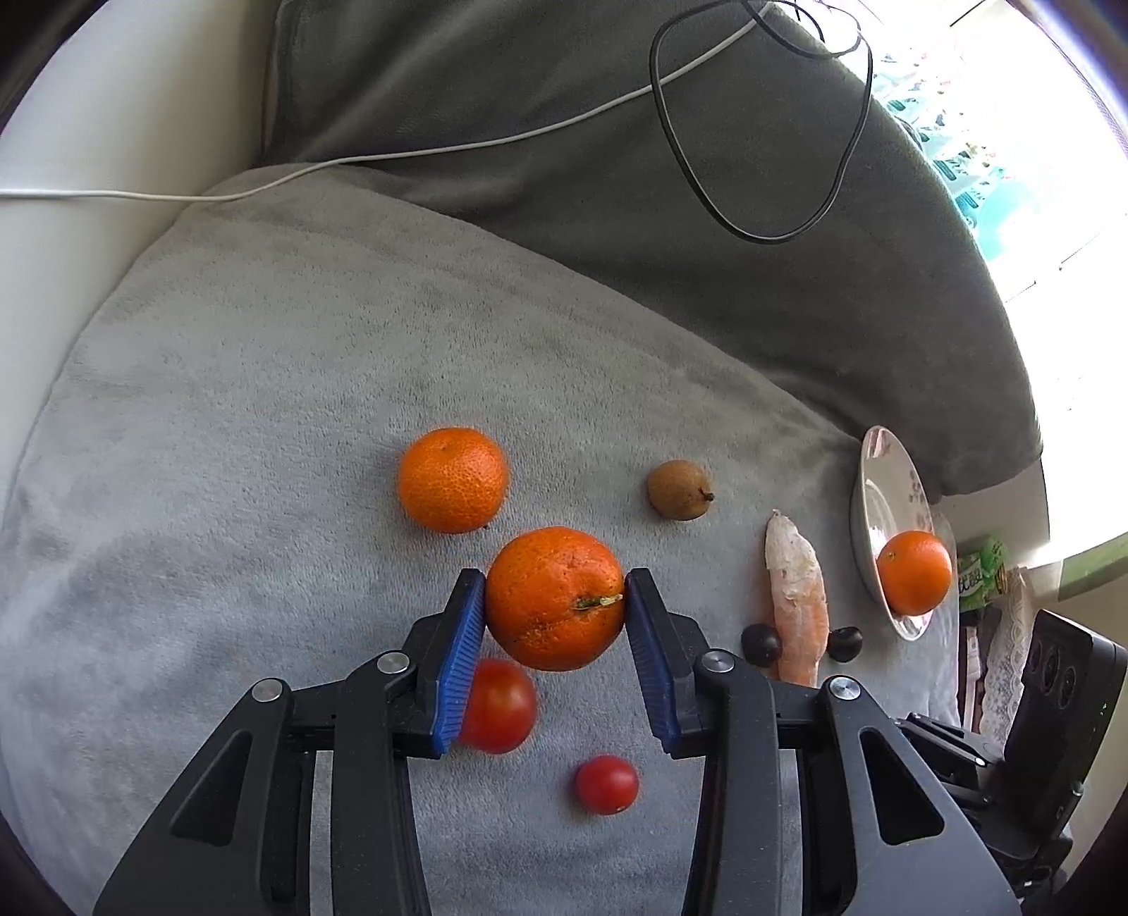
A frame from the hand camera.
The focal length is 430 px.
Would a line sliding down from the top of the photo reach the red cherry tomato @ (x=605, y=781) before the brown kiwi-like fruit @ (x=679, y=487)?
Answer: No.
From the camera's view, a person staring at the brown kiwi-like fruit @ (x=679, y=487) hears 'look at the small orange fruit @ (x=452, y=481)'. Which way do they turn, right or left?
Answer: Left.
